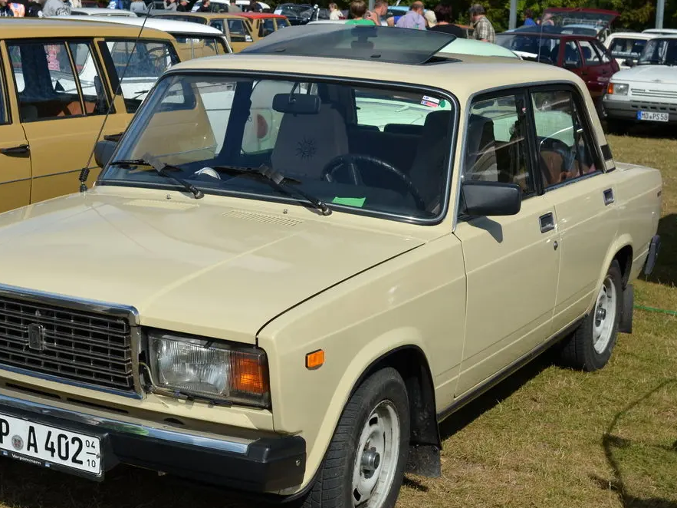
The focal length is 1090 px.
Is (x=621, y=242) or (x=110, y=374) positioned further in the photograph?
(x=621, y=242)

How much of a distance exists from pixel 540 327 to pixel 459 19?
4895cm

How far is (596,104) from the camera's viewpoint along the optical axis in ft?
61.7

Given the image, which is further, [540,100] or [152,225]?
[540,100]

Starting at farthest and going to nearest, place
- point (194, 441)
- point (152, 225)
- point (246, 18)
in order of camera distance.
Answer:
point (246, 18)
point (152, 225)
point (194, 441)

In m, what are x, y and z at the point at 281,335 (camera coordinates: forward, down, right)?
(3.40, 0.26, -0.18)

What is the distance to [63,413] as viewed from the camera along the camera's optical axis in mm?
3688

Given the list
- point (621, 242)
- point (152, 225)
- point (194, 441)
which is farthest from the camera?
point (621, 242)

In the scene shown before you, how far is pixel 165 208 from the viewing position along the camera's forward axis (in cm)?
463

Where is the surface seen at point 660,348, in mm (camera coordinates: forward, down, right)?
(7089, 606, 2055)

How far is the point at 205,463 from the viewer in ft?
11.4

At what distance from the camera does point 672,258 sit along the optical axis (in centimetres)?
986

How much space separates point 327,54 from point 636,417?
2512 mm

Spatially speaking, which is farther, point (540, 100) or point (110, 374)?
point (540, 100)

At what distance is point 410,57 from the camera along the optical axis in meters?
5.06

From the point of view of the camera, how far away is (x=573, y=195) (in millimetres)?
5610

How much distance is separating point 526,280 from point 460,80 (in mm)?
954

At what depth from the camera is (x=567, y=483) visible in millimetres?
4918

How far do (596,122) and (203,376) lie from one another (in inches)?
137

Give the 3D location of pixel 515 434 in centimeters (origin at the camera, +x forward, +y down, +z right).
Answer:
(545, 89, 87)

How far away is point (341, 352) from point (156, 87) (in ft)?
7.21

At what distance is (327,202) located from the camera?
4525mm

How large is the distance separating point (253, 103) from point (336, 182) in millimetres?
644
